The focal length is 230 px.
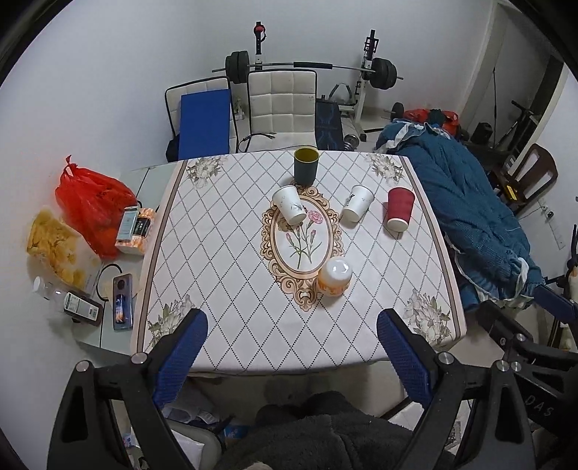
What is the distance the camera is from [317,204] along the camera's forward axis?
0.66 m

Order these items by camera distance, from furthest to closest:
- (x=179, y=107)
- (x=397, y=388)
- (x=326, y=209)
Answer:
(x=179, y=107), (x=397, y=388), (x=326, y=209)

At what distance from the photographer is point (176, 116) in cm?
115.2

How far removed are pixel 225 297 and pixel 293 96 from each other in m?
1.20

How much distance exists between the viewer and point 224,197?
675mm

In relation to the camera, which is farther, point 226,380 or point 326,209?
point 226,380

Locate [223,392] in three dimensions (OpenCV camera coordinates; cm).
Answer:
(-35.3, 83.3, 95.8)

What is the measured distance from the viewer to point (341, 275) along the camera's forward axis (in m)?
0.46

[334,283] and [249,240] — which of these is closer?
[334,283]

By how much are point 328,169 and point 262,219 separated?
29.5 cm

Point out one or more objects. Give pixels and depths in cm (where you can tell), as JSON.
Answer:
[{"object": "dark green cup", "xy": [306, 165], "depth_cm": 61.9}, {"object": "red cup", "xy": [400, 208], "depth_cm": 58.1}, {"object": "red bag", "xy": [91, 202]}, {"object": "blue quilt", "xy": [471, 209], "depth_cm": 107.6}, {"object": "patterned table", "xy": [223, 276], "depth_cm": 54.3}, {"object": "phone", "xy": [122, 302], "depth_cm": 47.7}]

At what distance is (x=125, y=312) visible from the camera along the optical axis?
465 millimetres

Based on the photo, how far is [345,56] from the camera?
5.701ft

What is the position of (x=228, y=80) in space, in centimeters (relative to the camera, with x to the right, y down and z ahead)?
(-35.4, -90.7, 106.5)

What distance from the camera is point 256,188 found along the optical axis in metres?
0.70

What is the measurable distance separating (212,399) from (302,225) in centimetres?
105.2

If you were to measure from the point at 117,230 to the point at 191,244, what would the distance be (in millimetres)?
264

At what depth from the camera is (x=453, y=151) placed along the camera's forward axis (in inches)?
54.31
